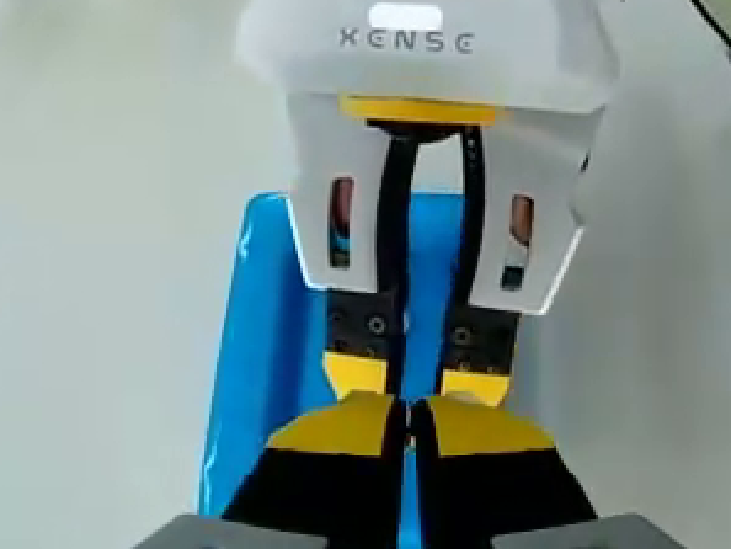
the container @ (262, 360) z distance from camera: 260 millimeters
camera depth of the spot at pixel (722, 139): 286 millimeters
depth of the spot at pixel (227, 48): 370 millimeters
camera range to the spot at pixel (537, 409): 248 millimeters
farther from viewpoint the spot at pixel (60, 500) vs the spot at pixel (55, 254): the spot at pixel (55, 254)
